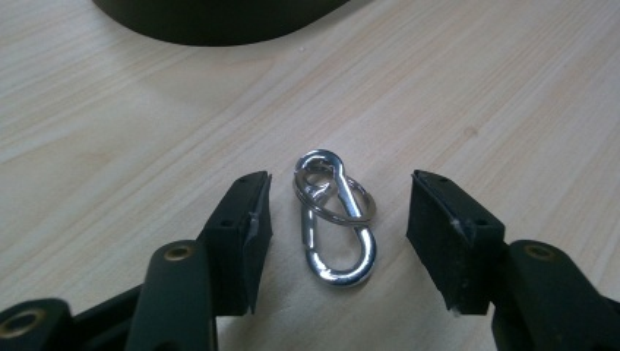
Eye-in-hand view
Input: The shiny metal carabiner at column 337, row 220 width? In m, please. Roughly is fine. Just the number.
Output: 0.03
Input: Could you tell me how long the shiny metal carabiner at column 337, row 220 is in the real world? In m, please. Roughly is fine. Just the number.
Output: 0.05
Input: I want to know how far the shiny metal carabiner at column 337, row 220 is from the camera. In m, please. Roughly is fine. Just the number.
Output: 0.11
